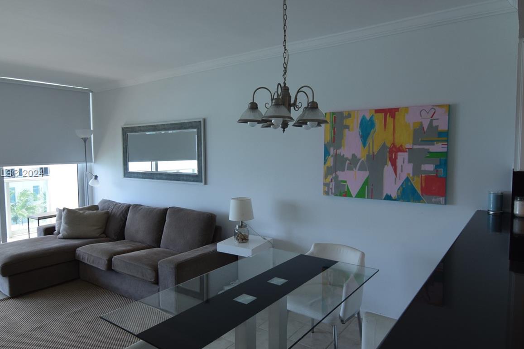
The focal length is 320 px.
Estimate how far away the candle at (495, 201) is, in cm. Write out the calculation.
Edge pixels: (496, 191), (495, 214)
Physical size: about 15.7 cm
Apparent size = sqrt((496 - 495)^2 + (214 - 191)^2) = 23 px
Depth = focal length * physical size / apparent size = 320 * 15.7 / 23 = 218.4 cm
